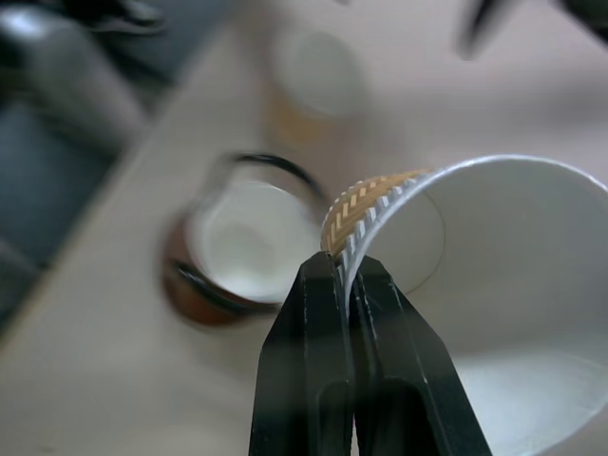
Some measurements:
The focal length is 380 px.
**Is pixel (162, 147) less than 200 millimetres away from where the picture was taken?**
no

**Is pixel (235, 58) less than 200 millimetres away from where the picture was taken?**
no

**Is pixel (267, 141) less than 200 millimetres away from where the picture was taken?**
no

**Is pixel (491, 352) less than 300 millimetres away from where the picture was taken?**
yes

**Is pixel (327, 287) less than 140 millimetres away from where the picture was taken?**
yes

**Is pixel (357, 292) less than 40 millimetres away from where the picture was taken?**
no

